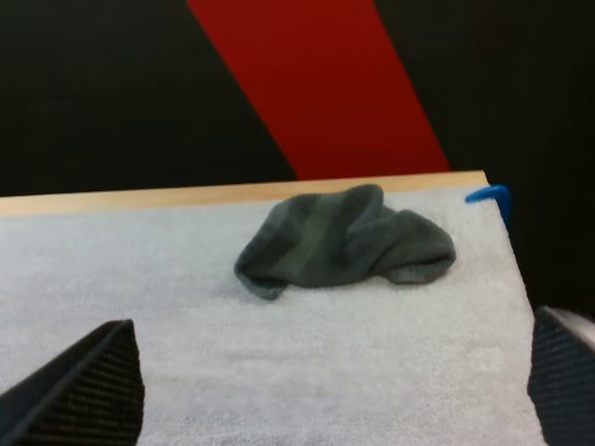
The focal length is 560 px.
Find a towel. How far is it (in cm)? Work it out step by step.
Pixel: (317, 239)
Edge pixels: (243, 250), (441, 228)
Apparent size = √((441 - 243)² + (250 - 228)²) = 199 px
Real size ≈ 22.3 cm
Distance from the camera = focal length · real size / apparent size = 560 · 22.3 / 199 = 62.8 cm
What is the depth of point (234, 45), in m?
0.872
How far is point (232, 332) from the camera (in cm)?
60.0
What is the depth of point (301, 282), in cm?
64.2
